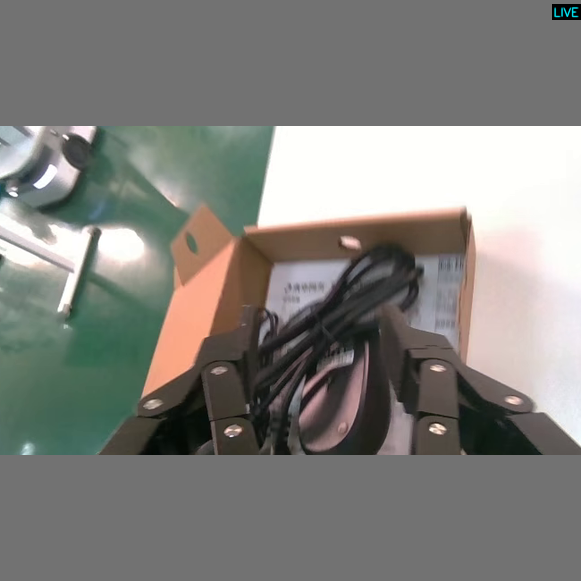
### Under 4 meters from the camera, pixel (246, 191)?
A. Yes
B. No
A. Yes

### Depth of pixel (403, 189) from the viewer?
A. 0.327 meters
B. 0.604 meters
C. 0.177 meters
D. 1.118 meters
A. 0.327 meters

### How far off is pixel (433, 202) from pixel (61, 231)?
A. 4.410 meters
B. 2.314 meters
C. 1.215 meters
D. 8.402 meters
B. 2.314 meters

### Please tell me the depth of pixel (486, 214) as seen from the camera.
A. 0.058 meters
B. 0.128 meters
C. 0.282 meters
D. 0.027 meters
C. 0.282 meters

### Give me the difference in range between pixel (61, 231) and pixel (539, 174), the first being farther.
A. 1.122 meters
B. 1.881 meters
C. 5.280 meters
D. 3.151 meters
B. 1.881 meters

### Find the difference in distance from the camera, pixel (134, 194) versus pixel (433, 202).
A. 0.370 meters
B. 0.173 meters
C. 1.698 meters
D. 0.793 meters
C. 1.698 meters

